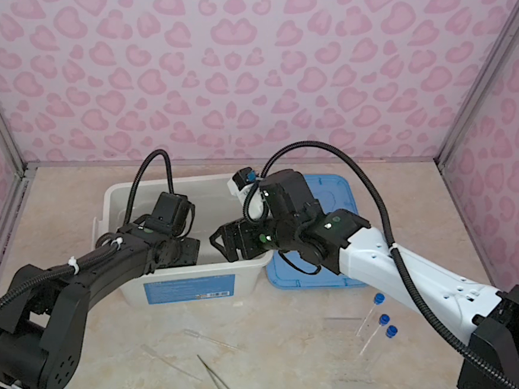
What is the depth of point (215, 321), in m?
0.938
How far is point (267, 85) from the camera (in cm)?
108.6
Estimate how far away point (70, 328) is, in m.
0.491
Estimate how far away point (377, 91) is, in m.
1.099
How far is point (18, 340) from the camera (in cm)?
50.0
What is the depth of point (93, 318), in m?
0.943
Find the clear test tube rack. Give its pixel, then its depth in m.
(362, 376), 0.858 m
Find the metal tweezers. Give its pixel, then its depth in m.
(211, 372), 0.868 m
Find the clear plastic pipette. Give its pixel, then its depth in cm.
(188, 331), 92.3 cm
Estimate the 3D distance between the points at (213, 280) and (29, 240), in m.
0.486
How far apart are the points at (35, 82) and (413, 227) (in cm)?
98.4
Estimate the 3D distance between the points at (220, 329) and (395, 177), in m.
0.658
